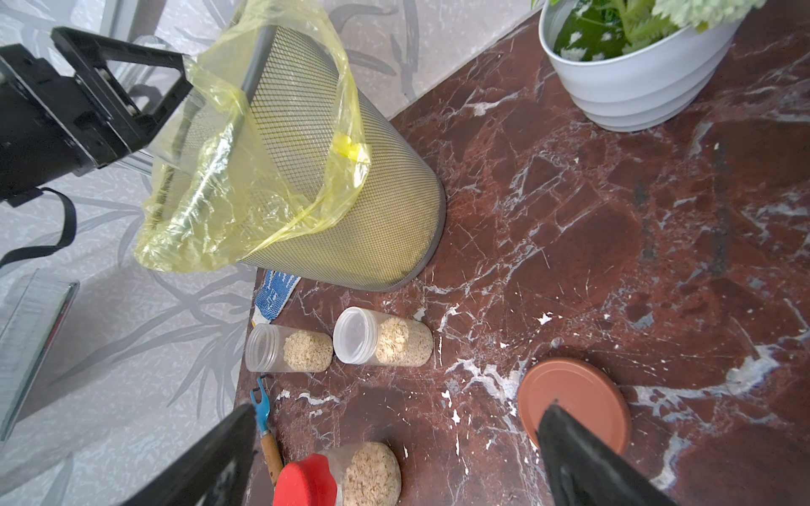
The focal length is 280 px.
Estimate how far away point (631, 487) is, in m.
0.062
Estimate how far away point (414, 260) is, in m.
0.391
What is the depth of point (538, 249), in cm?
31.3
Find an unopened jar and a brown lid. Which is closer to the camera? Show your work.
Unopened jar: pixel (350, 475), depth ~ 30.2 cm
Brown lid: pixel (563, 380), depth ~ 25.3 cm
Depths: 25.3 < 30.2
Closer: brown lid
